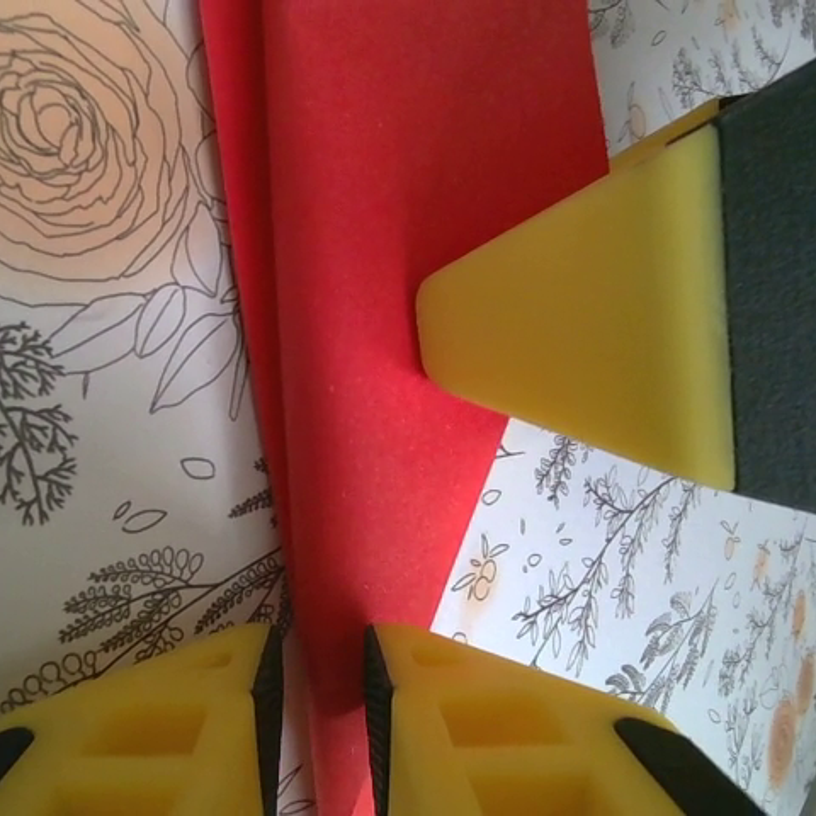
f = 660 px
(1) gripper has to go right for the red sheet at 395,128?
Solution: Yes.
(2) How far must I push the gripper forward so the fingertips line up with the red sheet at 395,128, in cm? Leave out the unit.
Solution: 3.8
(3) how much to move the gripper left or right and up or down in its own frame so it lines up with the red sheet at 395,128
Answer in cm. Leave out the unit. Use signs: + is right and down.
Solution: 1.1, -6.6
